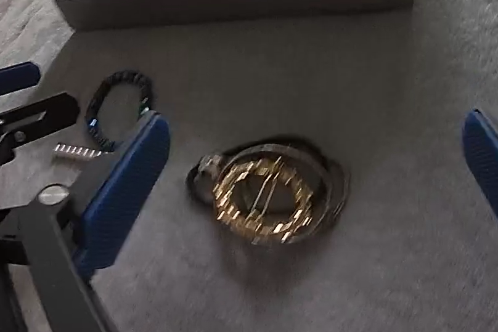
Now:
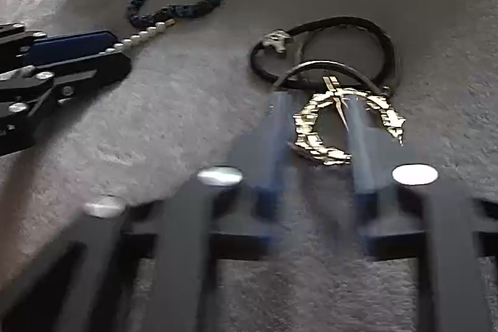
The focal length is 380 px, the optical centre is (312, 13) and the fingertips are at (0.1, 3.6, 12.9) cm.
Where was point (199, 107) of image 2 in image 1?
[146, 229]
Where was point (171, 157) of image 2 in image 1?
[125, 278]
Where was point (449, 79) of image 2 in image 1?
[387, 200]
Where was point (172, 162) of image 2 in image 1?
[126, 282]
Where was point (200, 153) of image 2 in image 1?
[148, 275]
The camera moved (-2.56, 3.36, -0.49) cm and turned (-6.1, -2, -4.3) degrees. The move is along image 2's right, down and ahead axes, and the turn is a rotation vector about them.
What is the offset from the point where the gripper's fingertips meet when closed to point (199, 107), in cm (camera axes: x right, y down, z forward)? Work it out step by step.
In image 1: (146, 229)
Lens distortion: too large to triangulate
Estimated depth ≈ 15.0 cm
Right of the camera ≈ -4.7 cm
Down from the camera ≈ 3.9 cm
Offset = (right, down, depth) - fingertips = (-4.7, 3.9, 15.0) - (0.1, 3.6, 12.9) = (-4.8, 0.3, 2.1) cm
Between the fingers? no
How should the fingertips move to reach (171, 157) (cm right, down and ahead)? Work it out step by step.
In image 1: (125, 278)
Lens distortion: too large to triangulate
Estimated depth ≈ 13.1 cm
Right of the camera ≈ -5.4 cm
Down from the camera ≈ 5.6 cm
Offset = (right, down, depth) - fingertips = (-5.4, 5.6, 13.1) - (0.1, 3.6, 12.9) = (-5.5, 2.0, 0.2) cm
Between the fingers? no
